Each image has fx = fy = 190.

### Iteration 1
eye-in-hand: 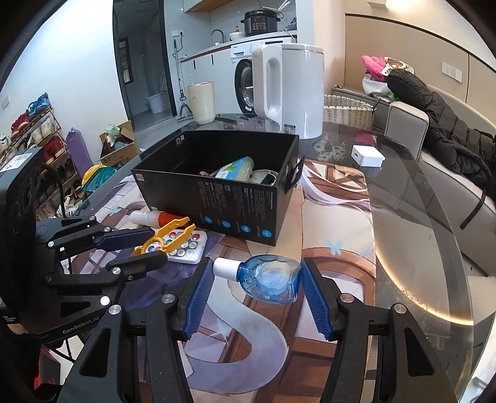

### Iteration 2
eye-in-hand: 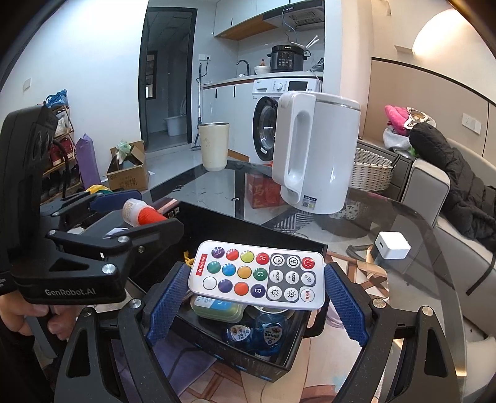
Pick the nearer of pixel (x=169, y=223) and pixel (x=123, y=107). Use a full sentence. Of pixel (x=169, y=223) and pixel (x=123, y=107), nearest the camera position is pixel (x=169, y=223).
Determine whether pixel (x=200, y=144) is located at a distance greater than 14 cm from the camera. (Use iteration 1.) yes
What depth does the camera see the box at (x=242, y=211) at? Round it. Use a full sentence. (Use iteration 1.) Measured from the camera, the box at (x=242, y=211) is 17 cm away.
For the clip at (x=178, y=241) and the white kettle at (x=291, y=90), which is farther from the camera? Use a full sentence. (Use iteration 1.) Of the clip at (x=178, y=241) and the white kettle at (x=291, y=90), the more remote from the camera is the white kettle.
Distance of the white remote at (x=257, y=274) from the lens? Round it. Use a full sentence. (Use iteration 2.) The photo places the white remote at (x=257, y=274) at a depth of 11 cm.
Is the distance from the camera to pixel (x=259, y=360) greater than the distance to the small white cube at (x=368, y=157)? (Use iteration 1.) no
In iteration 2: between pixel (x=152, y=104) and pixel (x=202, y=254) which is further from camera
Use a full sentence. From the camera's viewpoint, the farther of pixel (x=152, y=104) and pixel (x=202, y=254) is pixel (x=152, y=104).
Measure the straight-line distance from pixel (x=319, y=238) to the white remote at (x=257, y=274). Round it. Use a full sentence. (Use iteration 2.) Pixel (x=319, y=238) and the white remote at (x=257, y=274) sit about 20 cm from each other.
